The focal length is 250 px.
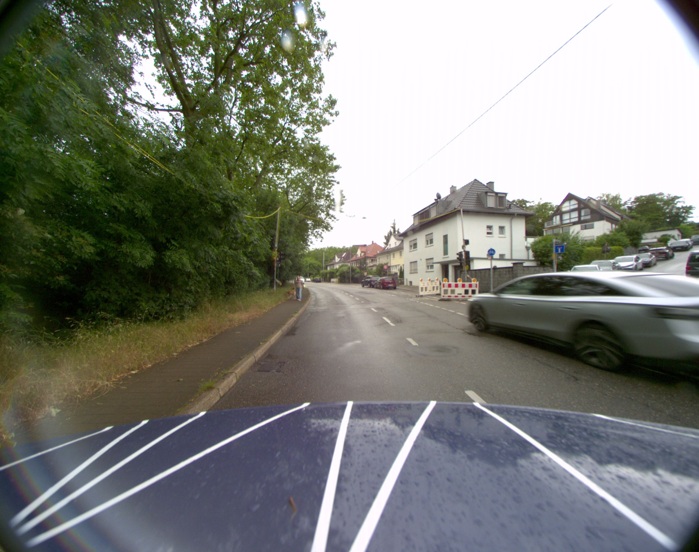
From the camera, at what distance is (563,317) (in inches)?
165

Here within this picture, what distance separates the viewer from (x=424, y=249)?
30.2m

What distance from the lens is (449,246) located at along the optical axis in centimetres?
2515

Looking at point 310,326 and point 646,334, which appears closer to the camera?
point 646,334

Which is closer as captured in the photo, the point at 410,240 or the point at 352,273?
the point at 410,240

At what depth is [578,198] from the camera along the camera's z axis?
165ft

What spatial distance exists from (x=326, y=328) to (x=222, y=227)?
14.0ft

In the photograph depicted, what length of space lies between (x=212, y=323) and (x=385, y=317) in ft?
19.9

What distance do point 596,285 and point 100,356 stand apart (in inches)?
300

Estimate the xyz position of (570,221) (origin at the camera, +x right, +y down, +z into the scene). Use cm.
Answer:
(4617, -1192, 5165)

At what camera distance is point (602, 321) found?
12.1ft

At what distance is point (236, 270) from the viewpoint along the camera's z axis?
11188 millimetres

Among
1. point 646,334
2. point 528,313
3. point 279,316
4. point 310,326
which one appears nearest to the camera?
point 646,334

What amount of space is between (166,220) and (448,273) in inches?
996

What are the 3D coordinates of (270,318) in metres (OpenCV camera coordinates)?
(-3.05, 1.53, 9.34)

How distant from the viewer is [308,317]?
1040 centimetres

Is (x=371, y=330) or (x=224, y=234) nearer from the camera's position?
(x=224, y=234)

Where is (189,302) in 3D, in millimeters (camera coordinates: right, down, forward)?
(-5186, 747, 7870)

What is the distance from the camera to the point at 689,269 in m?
15.8

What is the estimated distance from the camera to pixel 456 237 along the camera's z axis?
2398 cm

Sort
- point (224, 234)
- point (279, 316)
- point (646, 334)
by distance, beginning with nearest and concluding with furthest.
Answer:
point (646, 334), point (224, 234), point (279, 316)

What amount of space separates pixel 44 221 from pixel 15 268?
146 cm

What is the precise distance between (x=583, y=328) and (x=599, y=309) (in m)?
0.37
